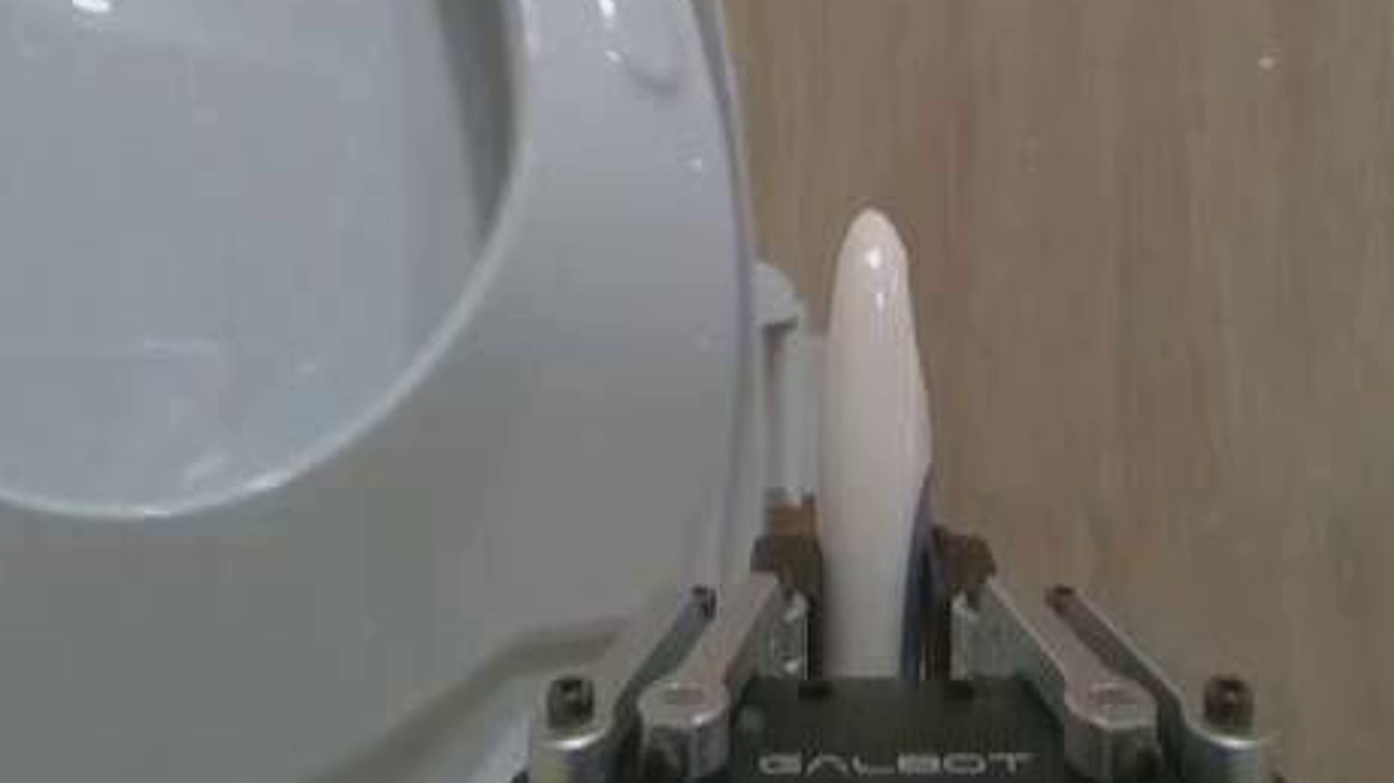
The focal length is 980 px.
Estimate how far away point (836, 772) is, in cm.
11.7
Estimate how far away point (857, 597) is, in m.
0.17
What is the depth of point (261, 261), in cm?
31.1
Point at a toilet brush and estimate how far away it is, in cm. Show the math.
Pixel: (875, 427)
Endpoints: (822, 443), (931, 446)
Apparent size = sqrt((931 - 822)^2 + (446 - 443)^2) = 109 px
Physical size ≈ 2.0 cm
Distance from the camera = focal length * physical size / apparent size = 980 * 2.0 / 109 = 18.0 cm
